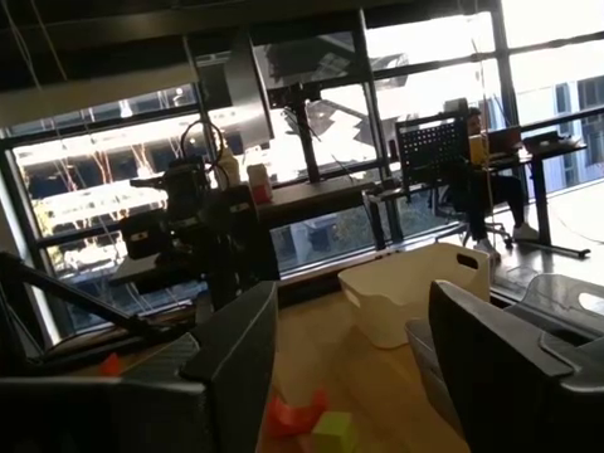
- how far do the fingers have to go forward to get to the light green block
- ~17.8 cm
